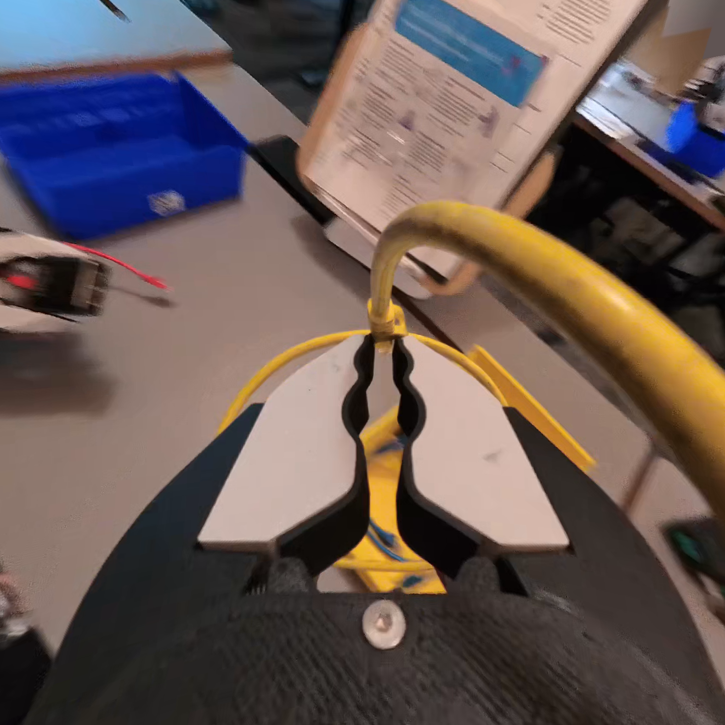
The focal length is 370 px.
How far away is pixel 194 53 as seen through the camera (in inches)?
33.42

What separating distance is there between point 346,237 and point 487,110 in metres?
0.312

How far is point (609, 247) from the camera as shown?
2.180 meters

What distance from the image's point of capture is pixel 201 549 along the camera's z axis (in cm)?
6.4

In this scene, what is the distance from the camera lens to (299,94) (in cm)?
232.9

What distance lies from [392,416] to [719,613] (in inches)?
22.59

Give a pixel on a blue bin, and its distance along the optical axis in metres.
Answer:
[110, 149], 0.674 metres

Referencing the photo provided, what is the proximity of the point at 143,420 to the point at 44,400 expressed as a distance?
107mm

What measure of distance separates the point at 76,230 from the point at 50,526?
15.54 inches

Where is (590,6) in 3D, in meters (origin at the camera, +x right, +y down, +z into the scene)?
(0.254, -0.392, 0.397)

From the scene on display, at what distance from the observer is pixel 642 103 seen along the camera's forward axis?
1503mm

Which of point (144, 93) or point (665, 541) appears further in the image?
point (144, 93)

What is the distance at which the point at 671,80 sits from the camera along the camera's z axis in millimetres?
1167

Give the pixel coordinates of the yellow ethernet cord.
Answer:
(611, 354)

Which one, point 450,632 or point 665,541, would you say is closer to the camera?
point 450,632

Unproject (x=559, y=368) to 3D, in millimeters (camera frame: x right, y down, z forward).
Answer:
(367, 13, 659)

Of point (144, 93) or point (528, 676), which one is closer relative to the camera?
point (528, 676)

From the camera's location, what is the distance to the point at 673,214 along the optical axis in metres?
1.315

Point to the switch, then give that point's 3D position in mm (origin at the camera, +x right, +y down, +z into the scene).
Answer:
(62, 280), at (-277, -75, 364)

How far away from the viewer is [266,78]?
2.325 meters
